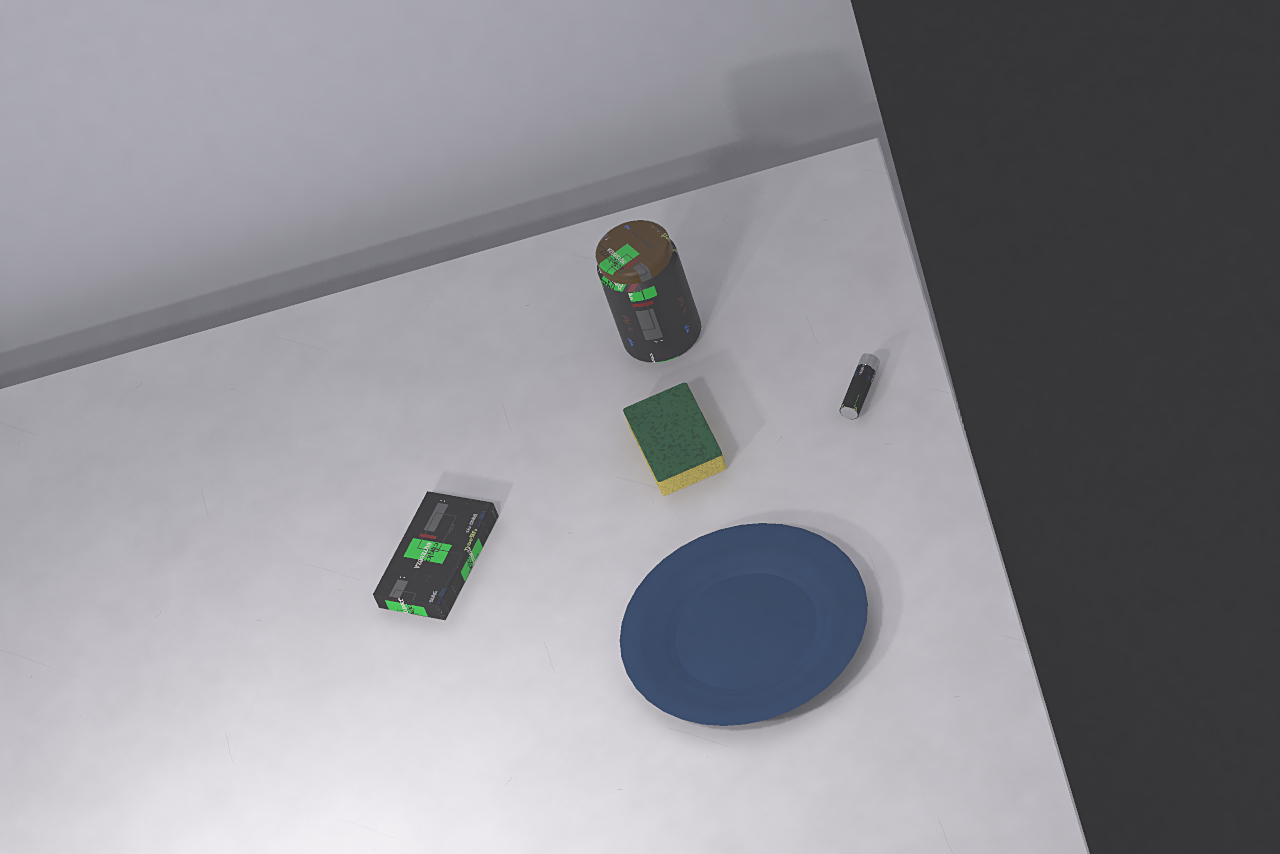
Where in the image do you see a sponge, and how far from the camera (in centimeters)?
[674,439], 337.9 centimeters

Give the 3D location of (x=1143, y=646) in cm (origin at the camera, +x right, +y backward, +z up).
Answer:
(55.0, -405.8, -24.0)

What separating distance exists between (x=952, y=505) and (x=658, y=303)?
0.344m

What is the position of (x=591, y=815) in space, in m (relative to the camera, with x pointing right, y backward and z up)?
(-0.041, -3.158, -0.330)

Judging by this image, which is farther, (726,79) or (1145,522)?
(1145,522)

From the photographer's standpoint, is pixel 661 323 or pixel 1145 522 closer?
pixel 661 323

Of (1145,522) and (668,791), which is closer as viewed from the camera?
(668,791)

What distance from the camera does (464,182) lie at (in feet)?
12.076

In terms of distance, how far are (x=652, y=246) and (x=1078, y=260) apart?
1.167 meters

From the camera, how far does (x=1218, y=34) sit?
182.92 inches

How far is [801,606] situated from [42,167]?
89.1cm

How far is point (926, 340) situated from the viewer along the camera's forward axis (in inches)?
134.68

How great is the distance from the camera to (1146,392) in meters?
4.293

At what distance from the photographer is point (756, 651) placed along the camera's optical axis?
3.226 m

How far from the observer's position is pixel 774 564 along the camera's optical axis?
10.762 ft

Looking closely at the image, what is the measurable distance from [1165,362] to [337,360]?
116.1cm

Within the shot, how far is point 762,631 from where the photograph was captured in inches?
127.50

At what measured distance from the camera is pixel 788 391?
342.0 centimetres

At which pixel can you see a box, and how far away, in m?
[436,555], 3.363 m
